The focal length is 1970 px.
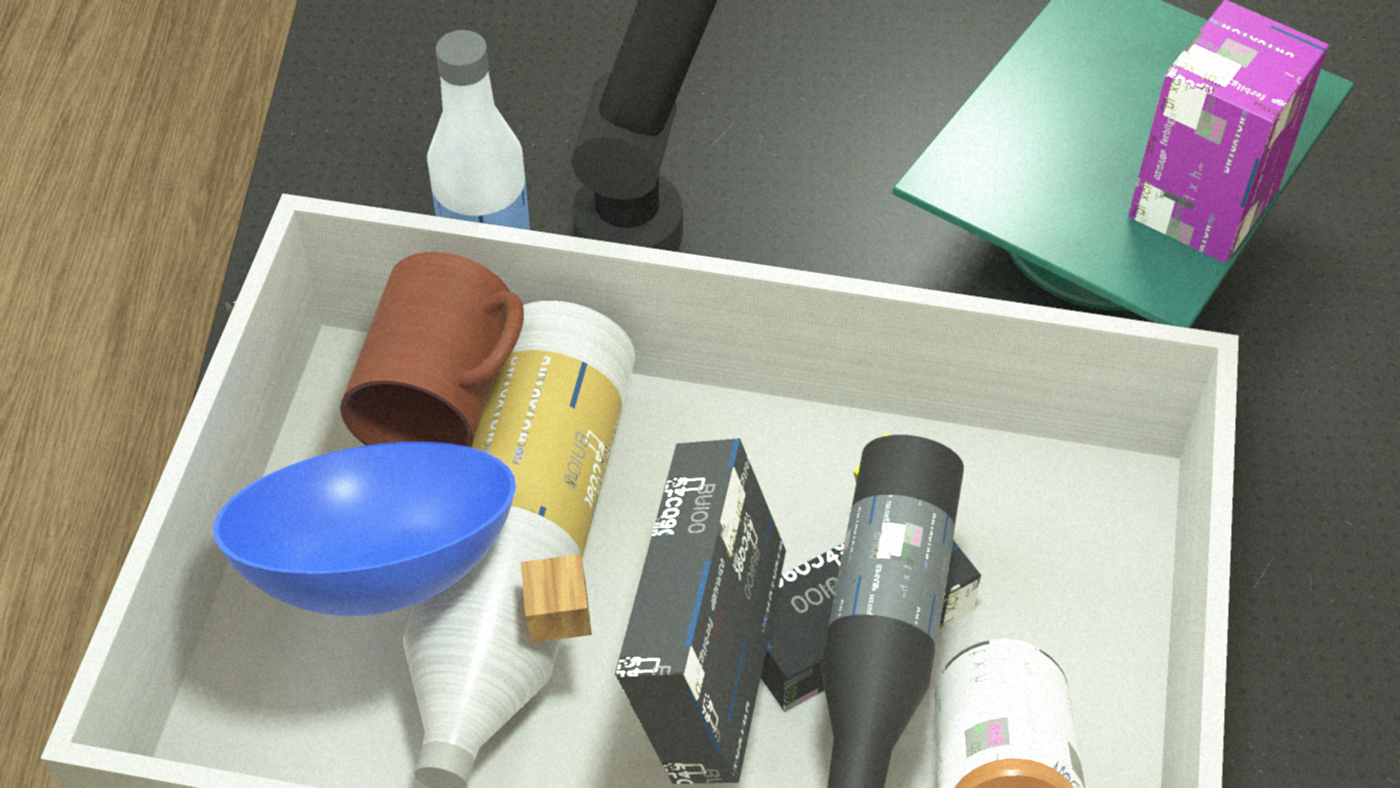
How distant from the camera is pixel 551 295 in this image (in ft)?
4.154

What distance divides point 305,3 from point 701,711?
757mm

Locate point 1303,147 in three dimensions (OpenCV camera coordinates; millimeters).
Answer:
(401, -164, 1310)

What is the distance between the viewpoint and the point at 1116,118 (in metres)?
1.326

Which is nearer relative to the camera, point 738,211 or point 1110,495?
point 1110,495

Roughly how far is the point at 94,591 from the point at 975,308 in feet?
3.990

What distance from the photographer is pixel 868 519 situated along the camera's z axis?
1102 mm

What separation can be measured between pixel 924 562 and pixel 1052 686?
0.325 feet

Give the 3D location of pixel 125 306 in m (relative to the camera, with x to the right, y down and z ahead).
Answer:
(-0.671, -0.102, 2.305)

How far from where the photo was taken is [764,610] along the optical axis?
1132 millimetres

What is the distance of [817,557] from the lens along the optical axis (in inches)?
46.54

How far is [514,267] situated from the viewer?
1250 mm

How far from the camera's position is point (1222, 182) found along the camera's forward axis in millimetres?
1203

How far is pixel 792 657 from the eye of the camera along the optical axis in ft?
3.746

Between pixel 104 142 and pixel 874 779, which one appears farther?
pixel 104 142

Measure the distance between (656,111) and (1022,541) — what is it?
358 millimetres

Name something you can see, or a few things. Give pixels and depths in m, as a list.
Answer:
- mug (431, 350): 1.159 m
- bowl (367, 525): 1.162 m

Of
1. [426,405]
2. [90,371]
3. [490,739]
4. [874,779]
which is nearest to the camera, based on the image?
[874,779]
